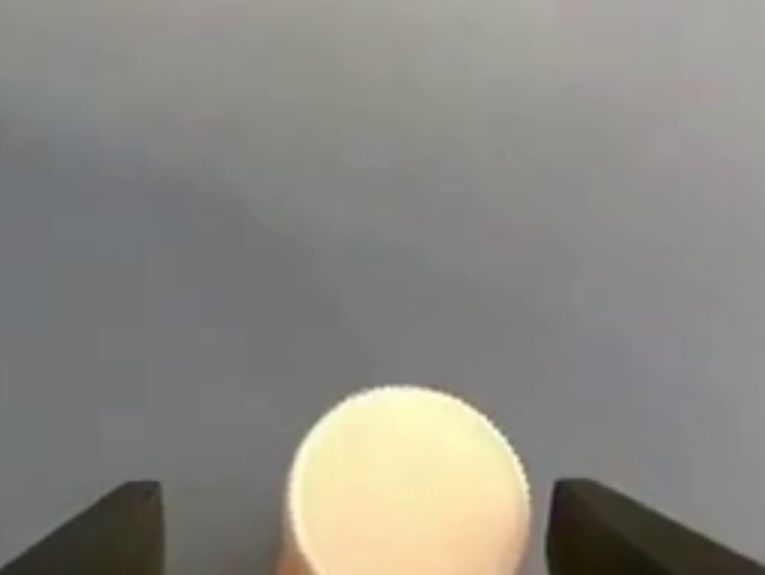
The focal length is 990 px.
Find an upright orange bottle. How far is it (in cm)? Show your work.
Pixel: (391, 531)
Edges: (287, 520), (523, 552)
Size in pixels = √((523 − 287)² + (552 − 520)²) = 238 px
Real size ≈ 2.5 cm
Depth = focal length × real size / size in pixels = 990 × 2.5 / 238 = 10.4 cm
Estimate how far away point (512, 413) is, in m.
0.177
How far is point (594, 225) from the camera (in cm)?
19.4
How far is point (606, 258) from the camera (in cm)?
19.1
